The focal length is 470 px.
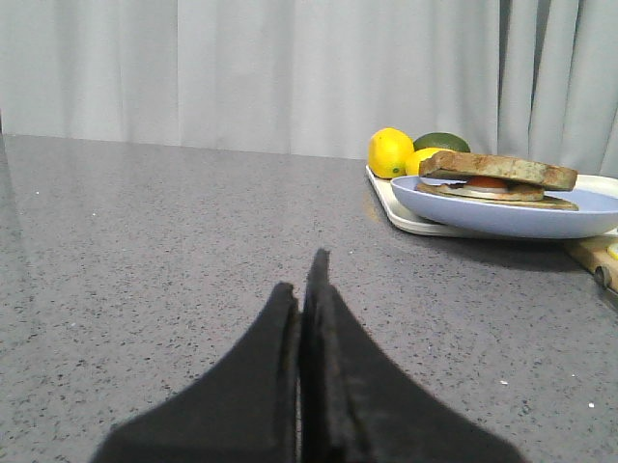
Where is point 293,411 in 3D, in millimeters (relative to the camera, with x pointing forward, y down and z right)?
(77, 33, -3)

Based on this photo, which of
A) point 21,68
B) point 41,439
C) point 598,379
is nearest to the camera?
point 41,439

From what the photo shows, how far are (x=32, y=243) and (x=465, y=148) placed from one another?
519 millimetres

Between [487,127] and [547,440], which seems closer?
[547,440]

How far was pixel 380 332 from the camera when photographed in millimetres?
301

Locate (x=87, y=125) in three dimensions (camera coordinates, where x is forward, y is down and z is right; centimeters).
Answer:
(77.3, -13.7, -36.0)

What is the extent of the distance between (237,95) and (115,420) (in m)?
0.606

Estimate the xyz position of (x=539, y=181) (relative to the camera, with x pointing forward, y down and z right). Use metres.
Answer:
(0.442, -0.026, 0.213)

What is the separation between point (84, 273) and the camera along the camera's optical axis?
0.352 meters

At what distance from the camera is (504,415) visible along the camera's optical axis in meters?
0.239

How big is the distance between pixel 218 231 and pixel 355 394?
388 millimetres

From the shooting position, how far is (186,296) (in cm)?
33.0

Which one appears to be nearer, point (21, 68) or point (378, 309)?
point (378, 309)

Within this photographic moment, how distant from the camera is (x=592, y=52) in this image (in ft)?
2.423

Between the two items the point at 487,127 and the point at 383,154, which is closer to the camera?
the point at 383,154

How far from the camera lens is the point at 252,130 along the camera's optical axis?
77.8 centimetres

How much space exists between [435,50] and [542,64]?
17.1cm

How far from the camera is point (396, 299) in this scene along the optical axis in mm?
343

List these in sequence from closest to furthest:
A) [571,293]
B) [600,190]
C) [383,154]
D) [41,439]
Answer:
[41,439]
[571,293]
[383,154]
[600,190]

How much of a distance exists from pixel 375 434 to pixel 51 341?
26.6cm

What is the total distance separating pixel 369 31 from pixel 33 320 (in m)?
0.612

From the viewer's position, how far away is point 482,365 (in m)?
0.276

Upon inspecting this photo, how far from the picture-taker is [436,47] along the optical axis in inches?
28.95
